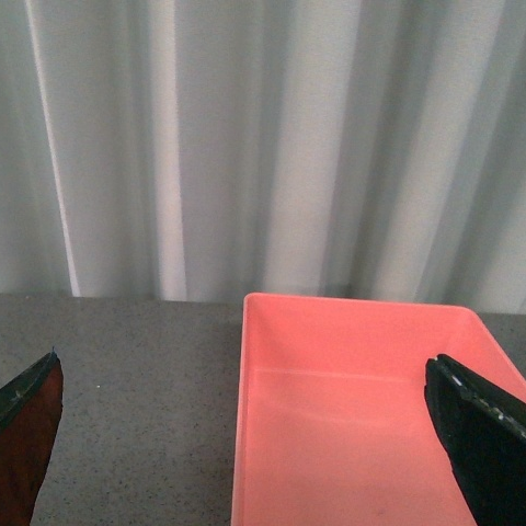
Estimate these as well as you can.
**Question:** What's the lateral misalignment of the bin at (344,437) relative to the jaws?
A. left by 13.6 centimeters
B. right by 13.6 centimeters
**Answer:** B. right by 13.6 centimeters

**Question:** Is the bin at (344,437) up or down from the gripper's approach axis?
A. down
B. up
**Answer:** A. down

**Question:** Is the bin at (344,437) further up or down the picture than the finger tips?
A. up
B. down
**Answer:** B. down

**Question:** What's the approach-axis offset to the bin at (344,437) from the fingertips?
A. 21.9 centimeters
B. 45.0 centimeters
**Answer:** A. 21.9 centimeters

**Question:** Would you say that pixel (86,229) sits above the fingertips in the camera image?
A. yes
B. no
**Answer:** A. yes

